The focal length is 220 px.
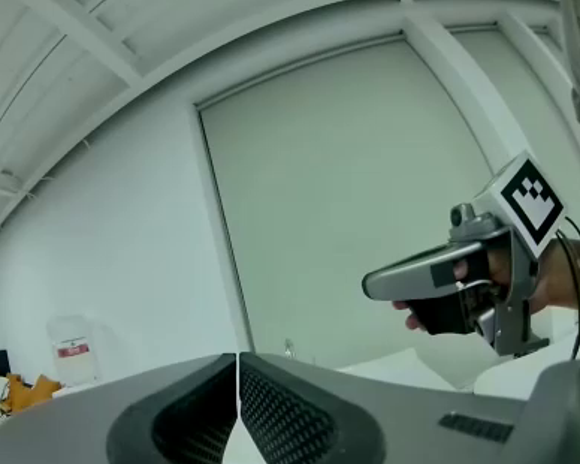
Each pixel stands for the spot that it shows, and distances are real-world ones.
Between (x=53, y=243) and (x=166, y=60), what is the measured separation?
1.78 m

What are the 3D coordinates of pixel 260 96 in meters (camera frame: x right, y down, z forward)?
(-0.162, -0.902, 1.387)

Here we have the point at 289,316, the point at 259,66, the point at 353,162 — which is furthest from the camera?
the point at 259,66

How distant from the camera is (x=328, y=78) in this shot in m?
1.35

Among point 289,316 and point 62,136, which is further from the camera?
point 62,136

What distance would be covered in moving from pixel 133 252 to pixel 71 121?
1.40 metres

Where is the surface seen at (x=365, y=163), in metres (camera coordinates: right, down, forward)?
(0.412, -0.365, 1.217)

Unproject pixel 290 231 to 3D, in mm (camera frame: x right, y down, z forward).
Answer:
(5, -4, 1197)

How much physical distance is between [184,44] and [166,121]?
533 mm

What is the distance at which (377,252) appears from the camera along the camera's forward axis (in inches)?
44.41

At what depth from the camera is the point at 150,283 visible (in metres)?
1.08

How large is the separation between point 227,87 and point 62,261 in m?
1.90

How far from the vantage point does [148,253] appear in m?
1.12

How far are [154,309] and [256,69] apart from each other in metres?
1.65

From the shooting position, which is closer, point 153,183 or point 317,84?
point 153,183

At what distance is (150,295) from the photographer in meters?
1.07

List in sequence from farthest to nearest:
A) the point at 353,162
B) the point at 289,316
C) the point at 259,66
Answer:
the point at 259,66 → the point at 353,162 → the point at 289,316

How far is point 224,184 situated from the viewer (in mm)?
1300

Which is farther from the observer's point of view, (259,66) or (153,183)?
(259,66)

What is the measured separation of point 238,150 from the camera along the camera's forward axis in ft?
4.37

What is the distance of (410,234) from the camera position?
112.4 cm

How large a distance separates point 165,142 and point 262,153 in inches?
24.74

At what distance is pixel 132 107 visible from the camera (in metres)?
1.38
